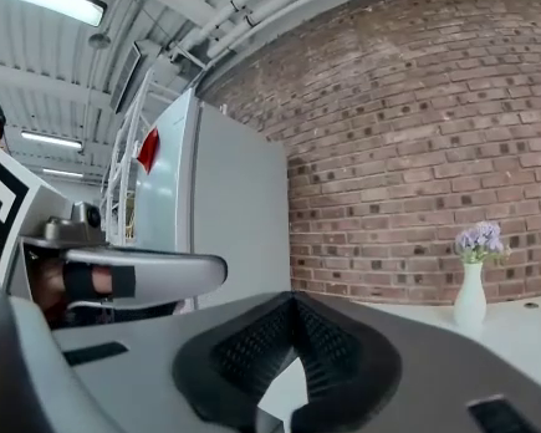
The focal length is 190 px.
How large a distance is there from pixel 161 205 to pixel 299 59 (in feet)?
3.854

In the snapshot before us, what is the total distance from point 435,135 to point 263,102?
1041mm

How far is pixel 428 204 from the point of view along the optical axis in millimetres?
566

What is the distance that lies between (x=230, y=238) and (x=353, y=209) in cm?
51.8

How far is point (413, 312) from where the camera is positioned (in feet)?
1.755

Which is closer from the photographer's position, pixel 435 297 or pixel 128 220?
pixel 435 297

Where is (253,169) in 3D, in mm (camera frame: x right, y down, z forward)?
(-71, -184, 735)

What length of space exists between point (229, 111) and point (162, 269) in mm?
1583

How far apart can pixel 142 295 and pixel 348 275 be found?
0.816 metres

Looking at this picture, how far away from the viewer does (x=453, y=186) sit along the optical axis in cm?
50.3

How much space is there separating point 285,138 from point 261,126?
238 millimetres

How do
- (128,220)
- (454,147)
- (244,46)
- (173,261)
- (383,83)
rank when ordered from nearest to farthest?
1. (173,261)
2. (454,147)
3. (383,83)
4. (128,220)
5. (244,46)

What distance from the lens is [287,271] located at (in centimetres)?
88.8

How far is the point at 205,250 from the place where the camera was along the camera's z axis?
0.554m

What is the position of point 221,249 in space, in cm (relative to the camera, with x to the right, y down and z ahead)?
(-15.5, 10.5, 60.1)

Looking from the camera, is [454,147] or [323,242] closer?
[454,147]

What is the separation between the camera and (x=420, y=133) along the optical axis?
1.881 feet

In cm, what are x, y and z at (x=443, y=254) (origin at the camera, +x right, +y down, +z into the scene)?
(63.0, 15.3, 52.6)

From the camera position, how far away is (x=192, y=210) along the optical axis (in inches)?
20.69

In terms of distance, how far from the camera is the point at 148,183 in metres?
0.652

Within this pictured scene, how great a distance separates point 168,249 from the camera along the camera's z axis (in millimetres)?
508

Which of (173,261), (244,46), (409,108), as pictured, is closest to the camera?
(173,261)

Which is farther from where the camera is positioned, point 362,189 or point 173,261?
point 362,189
